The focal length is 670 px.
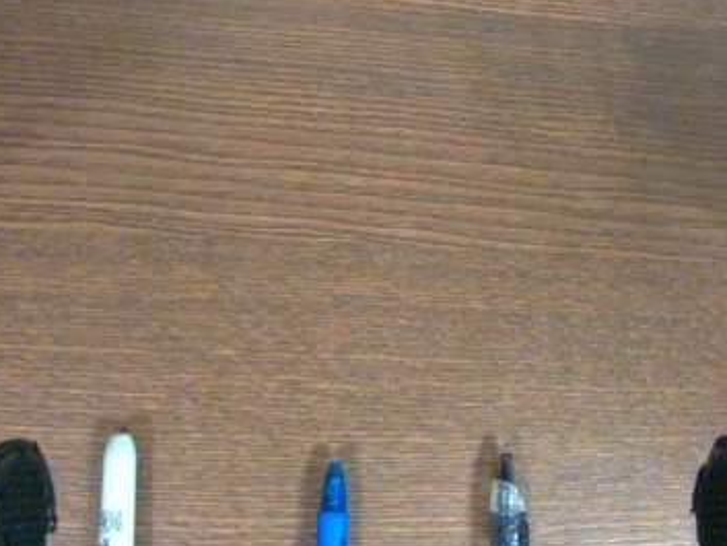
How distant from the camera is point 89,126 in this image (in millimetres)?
262

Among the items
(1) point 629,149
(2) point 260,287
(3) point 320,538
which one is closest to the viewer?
(3) point 320,538

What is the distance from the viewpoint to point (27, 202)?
0.256m

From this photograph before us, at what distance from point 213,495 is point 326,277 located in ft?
0.291

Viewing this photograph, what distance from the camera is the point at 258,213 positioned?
0.262 metres

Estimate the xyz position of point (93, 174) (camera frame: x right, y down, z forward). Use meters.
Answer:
(-0.104, -0.038, 0.259)

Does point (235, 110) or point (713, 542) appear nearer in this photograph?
point (713, 542)

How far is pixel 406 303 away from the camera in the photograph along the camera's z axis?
0.260 metres

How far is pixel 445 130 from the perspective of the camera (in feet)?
0.895

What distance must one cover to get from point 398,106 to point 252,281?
9.3cm

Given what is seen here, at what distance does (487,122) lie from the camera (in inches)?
10.81

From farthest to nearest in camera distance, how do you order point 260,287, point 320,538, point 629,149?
point 629,149 > point 260,287 > point 320,538

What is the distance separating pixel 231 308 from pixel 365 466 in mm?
77

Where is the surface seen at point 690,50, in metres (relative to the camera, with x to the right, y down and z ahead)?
(0.146, -0.099, 0.287)

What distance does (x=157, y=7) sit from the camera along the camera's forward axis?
0.272 meters

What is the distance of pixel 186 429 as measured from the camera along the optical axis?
9.74 inches

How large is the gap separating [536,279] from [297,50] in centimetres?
13.5

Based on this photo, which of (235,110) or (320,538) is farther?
(235,110)

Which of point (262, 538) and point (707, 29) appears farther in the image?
point (707, 29)

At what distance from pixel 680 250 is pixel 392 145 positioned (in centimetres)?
12.7

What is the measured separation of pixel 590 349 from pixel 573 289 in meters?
0.024

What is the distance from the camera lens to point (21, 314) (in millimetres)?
250

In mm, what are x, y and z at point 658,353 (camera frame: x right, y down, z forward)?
(118, 32, 264)
